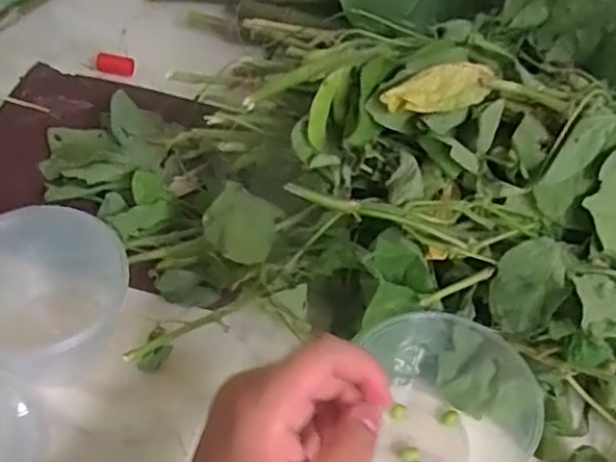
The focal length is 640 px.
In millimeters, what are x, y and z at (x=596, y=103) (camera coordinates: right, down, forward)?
(166, -70, 426)

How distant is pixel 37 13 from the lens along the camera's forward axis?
72.6 centimetres

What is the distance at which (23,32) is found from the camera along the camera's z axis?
2.313 ft

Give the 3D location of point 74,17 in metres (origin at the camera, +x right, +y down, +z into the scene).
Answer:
(-0.261, -0.230, 0.724)

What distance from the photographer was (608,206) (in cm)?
43.0

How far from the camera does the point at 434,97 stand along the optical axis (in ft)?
1.314

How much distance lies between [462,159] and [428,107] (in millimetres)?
40

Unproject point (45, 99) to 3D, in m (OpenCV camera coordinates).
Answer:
(-0.256, -0.124, 0.618)

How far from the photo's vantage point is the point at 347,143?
0.417 m

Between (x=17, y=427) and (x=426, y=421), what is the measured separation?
27.4 centimetres

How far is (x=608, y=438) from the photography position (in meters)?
0.444

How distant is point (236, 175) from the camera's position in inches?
22.34

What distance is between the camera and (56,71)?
0.651 metres

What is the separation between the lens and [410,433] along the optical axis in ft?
1.404

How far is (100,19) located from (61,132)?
20.7cm

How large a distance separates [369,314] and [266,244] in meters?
0.079

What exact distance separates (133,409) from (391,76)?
26.6 centimetres
